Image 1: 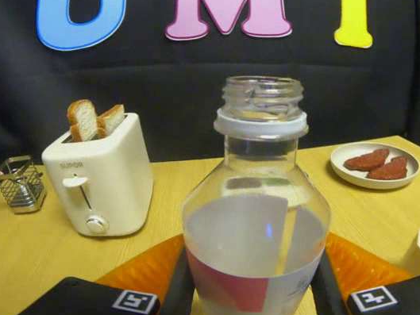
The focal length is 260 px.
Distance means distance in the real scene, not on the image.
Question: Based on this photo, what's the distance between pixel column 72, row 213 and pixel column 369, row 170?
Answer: 21.5 inches

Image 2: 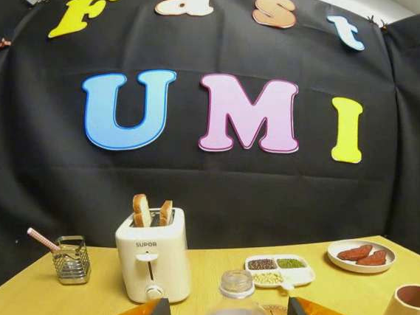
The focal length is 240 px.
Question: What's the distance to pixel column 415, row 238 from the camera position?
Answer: 30.2 inches

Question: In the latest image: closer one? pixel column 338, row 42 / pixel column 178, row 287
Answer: pixel column 178, row 287

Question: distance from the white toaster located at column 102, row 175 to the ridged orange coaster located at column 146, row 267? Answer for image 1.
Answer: 9.3 inches

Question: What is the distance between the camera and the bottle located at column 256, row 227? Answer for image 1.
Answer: 3.5 inches

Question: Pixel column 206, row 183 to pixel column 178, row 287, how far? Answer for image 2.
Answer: 16.9 inches

